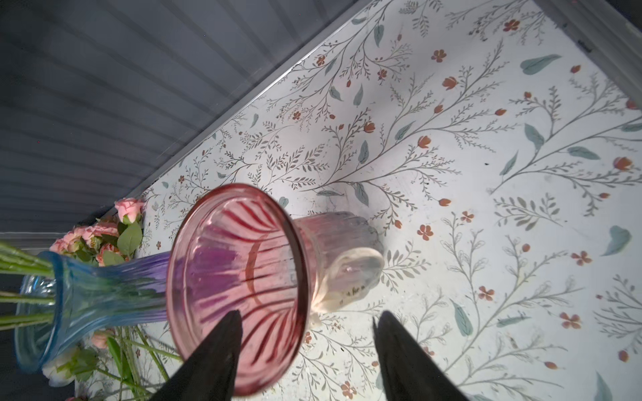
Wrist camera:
Seen from the wrist camera, the pink vase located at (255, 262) is offset from the fingertips by 39 millimetres left.
Counting only the direction the gripper points, the pink vase is ahead of the jaw tips by 68 millimetres.
